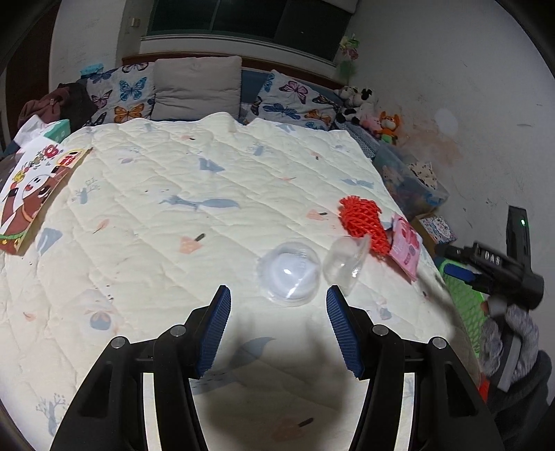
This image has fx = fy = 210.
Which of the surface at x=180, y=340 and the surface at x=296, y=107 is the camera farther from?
the surface at x=296, y=107

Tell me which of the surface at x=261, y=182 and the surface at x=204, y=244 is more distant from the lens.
the surface at x=261, y=182

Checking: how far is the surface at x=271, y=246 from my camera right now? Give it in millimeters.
246 millimetres

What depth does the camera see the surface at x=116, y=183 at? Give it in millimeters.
242 millimetres

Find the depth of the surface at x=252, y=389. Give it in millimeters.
141 millimetres

